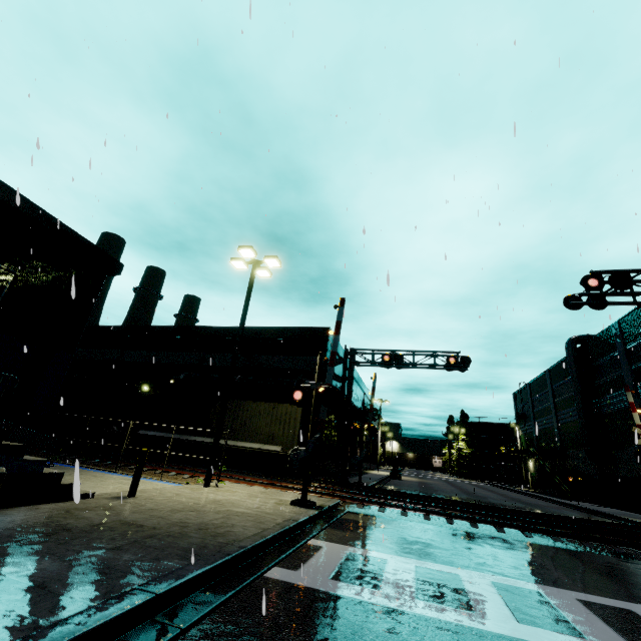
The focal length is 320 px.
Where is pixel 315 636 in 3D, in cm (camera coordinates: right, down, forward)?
(-5, 360, 365)

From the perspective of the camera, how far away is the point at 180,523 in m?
6.62

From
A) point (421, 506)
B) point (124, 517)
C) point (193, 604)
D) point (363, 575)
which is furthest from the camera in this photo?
point (421, 506)

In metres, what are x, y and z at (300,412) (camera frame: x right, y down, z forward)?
(-1.15, 5.38, 18.83)

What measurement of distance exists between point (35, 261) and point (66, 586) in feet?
56.6

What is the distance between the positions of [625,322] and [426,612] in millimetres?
33033

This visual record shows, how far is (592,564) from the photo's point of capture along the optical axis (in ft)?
27.9

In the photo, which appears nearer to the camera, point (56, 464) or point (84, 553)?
point (84, 553)

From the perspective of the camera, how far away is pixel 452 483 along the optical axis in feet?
147

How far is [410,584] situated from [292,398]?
272 inches

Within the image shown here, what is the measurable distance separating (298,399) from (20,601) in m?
8.79

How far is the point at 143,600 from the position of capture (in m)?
3.40

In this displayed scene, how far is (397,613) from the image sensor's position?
4441 millimetres

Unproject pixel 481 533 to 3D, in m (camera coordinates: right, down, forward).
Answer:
(5.31, 7.03, 10.59)

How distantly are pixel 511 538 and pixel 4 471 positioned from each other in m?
13.3

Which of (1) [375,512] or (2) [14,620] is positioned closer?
(2) [14,620]

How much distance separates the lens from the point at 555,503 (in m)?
28.7

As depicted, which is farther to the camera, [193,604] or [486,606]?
[486,606]

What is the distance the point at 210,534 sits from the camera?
20.0ft

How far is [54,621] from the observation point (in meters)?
2.89

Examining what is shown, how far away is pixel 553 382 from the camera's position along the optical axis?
40.7 metres

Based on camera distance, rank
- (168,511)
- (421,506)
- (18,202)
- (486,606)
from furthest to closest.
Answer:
(421,506) → (168,511) → (486,606) → (18,202)

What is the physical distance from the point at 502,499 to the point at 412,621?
94.6 ft
